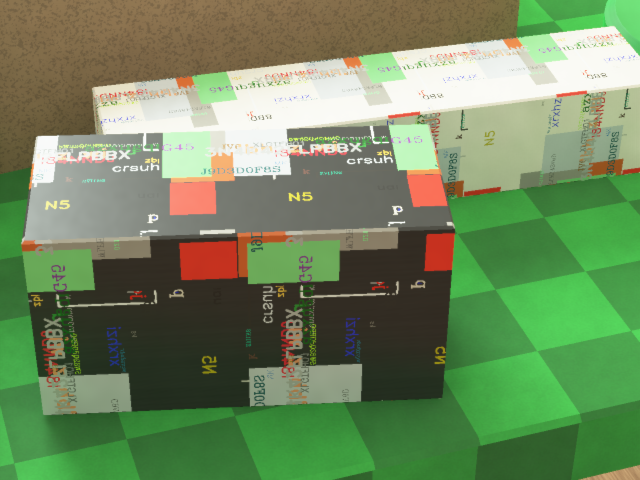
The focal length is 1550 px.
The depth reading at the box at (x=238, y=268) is 18.2 inches.
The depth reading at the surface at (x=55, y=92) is 23.3 inches.
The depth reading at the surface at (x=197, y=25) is 23.7 inches.
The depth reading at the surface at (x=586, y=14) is 28.0 inches.
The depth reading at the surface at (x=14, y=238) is 22.3 inches.
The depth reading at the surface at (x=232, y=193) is 18.5 inches.
